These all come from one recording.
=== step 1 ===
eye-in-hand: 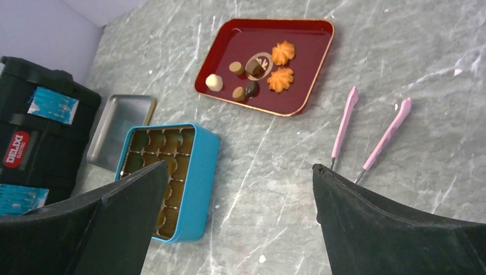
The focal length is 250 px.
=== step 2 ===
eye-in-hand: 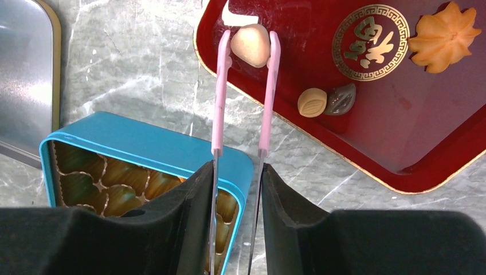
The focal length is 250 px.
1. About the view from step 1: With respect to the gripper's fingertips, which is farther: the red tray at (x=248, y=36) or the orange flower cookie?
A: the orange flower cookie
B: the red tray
B
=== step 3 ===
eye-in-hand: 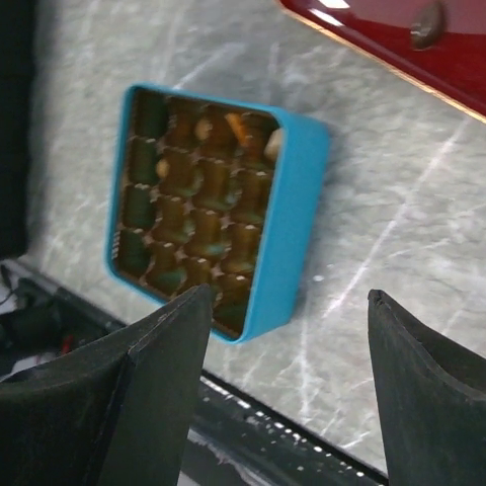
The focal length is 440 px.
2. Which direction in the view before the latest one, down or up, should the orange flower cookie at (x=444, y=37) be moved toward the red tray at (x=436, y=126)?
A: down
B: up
A
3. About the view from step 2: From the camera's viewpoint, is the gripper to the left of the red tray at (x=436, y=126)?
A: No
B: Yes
B
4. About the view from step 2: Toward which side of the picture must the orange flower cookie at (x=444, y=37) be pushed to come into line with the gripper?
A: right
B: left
B
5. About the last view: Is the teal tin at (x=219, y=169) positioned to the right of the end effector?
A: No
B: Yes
A
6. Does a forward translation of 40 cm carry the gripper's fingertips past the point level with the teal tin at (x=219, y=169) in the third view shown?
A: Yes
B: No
A
